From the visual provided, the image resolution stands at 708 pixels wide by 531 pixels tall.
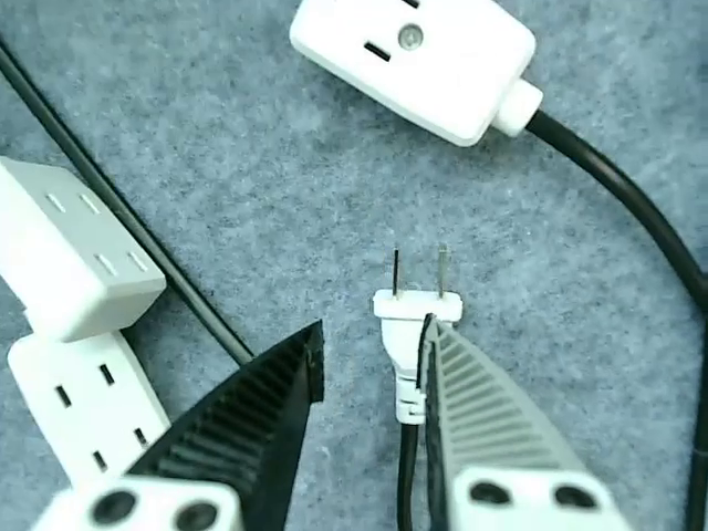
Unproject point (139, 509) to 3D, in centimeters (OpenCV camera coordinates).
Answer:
(-3.0, 3.5, 7.1)

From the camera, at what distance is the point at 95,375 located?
139 millimetres

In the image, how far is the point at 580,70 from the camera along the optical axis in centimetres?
12.3

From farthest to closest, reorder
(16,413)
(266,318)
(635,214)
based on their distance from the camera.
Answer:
(16,413) > (266,318) > (635,214)

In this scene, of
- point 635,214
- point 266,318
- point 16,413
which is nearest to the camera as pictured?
point 635,214

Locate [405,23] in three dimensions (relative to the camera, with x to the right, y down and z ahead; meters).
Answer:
(0.011, -0.051, 0.107)

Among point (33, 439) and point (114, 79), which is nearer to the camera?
point (114, 79)

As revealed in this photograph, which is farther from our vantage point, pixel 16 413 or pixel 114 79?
pixel 16 413

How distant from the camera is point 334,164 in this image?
137 millimetres

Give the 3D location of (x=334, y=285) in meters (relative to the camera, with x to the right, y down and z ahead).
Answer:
(-0.006, 0.006, 0.147)

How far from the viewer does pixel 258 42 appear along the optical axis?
0.426ft

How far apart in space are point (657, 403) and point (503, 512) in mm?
100

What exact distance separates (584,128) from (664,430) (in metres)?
0.092

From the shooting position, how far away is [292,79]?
132 mm

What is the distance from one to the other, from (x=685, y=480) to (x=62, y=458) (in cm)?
18.4

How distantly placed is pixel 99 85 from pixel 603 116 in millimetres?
134

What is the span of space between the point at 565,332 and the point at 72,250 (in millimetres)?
132

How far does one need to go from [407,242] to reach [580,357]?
60 mm

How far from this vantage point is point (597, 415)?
148 mm

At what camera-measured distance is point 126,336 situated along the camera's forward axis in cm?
16.1

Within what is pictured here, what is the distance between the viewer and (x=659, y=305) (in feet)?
0.450

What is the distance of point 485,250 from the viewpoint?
13.9 centimetres

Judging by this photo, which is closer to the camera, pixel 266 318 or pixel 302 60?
pixel 302 60
